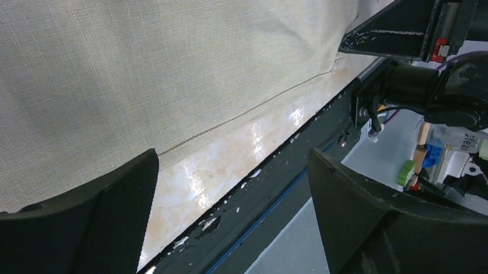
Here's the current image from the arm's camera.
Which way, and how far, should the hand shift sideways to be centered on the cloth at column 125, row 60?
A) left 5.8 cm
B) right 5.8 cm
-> A) left 5.8 cm
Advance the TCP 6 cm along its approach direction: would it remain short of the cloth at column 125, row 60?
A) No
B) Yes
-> A) No
